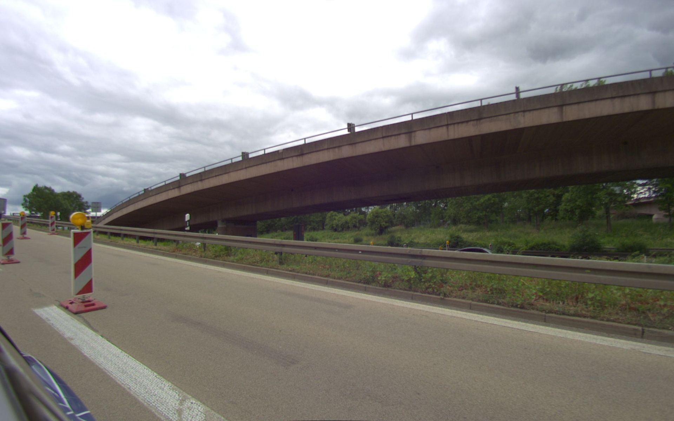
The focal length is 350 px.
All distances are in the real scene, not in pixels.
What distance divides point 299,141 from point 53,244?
44.6 feet

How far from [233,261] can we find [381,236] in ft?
183

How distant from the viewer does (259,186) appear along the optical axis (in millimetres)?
23332

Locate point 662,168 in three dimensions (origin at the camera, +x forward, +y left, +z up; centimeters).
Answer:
(1664, -1571, 191)

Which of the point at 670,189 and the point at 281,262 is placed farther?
the point at 670,189

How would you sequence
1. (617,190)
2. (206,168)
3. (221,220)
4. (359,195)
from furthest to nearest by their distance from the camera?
1. (617,190)
2. (221,220)
3. (206,168)
4. (359,195)

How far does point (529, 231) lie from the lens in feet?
155

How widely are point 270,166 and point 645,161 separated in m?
18.6

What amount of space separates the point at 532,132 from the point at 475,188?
458 centimetres

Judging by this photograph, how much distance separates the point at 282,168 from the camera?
64.8 ft

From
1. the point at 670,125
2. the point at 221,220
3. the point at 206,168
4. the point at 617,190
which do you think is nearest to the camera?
the point at 670,125

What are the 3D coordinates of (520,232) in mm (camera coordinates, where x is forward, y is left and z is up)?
(46935, -25307, -2966)

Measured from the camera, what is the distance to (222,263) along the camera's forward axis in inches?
396

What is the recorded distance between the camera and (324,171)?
2025 cm

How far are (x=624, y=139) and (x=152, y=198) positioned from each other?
103ft

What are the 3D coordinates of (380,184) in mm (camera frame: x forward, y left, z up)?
(21060, -2892, 1480)

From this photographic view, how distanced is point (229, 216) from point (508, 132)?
21.4m

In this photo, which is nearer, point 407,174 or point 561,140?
point 561,140

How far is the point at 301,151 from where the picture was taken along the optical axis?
62.3 ft

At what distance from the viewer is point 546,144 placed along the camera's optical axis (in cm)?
1677

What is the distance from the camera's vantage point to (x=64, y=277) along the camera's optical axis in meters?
8.53

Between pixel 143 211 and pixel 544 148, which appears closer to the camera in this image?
pixel 544 148

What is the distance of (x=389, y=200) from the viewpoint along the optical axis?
22099mm
